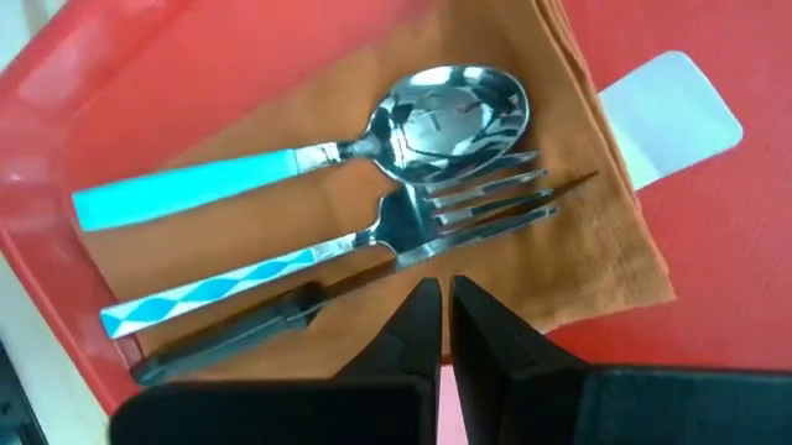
<question>Between the patterned fork located at (416, 230) and the wavy teal handle located at (144, 198), what's the distance (cm)?</question>
<answer>About 12.2 cm</answer>
